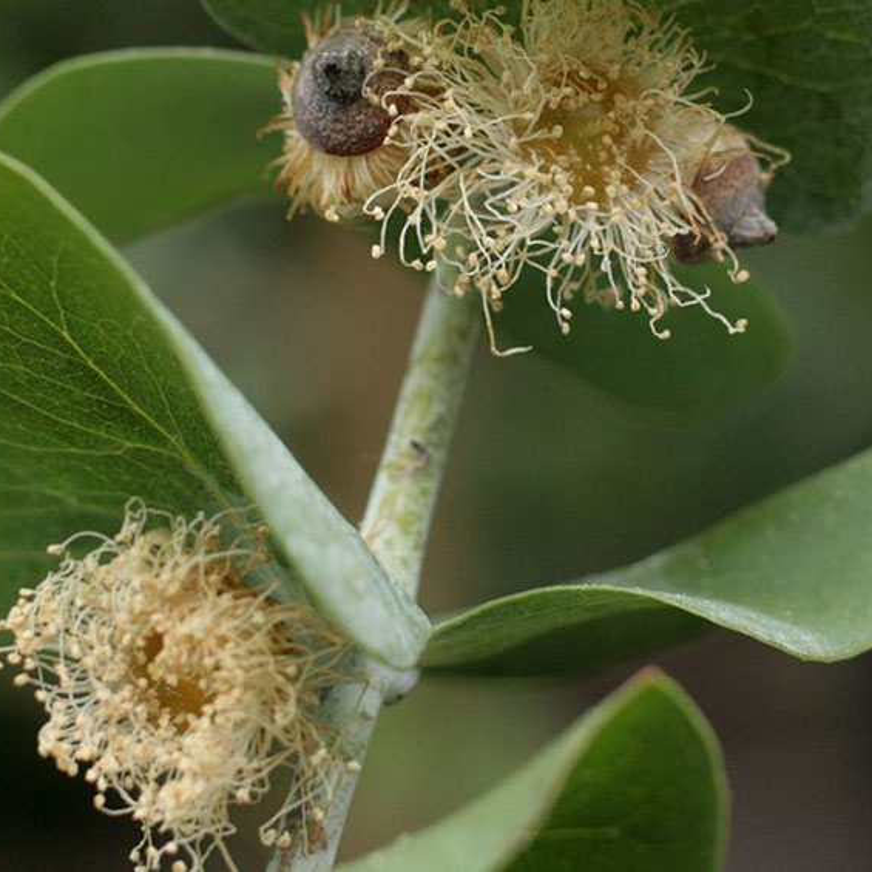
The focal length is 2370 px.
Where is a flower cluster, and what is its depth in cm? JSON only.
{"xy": [176, 684], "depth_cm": 12.3}
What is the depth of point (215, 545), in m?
0.124
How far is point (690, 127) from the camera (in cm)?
12.6
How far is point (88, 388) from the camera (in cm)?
12.0
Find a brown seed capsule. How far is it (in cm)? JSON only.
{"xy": [344, 91], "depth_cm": 12.2}
